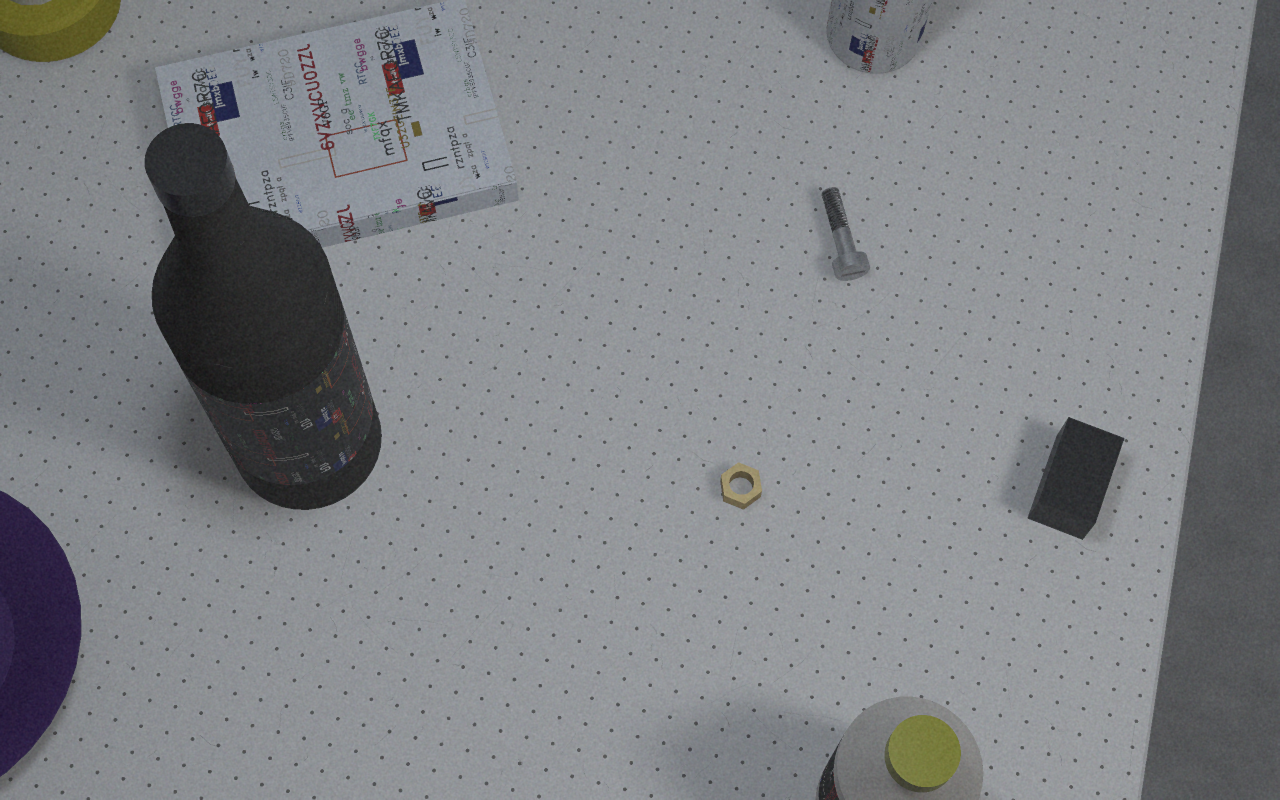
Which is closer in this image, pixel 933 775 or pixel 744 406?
pixel 933 775

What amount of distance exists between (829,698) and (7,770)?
39.2 centimetres

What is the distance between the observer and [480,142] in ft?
3.345

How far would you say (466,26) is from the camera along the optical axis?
3.429 feet

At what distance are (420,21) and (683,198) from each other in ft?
0.570

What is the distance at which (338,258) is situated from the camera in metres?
1.019

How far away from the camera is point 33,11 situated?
103.0 centimetres

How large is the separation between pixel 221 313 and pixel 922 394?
388mm

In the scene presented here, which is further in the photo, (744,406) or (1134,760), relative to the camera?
(744,406)

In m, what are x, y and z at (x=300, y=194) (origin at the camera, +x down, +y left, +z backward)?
(-0.108, 0.178, -1.007)

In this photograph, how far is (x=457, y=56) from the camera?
1.038m

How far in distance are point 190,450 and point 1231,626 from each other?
1156mm

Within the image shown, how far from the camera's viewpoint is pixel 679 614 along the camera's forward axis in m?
0.951

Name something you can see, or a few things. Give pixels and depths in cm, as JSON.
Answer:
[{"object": "book", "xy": [355, 122], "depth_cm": 102.3}, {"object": "bottle", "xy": [259, 330], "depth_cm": 78.1}]

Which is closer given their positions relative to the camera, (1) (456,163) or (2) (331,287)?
(2) (331,287)

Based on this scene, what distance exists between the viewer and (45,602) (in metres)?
0.935

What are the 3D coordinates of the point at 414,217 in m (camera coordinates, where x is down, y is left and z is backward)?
(-0.097, 0.120, -1.018)

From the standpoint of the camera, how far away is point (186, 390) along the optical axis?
0.990 m
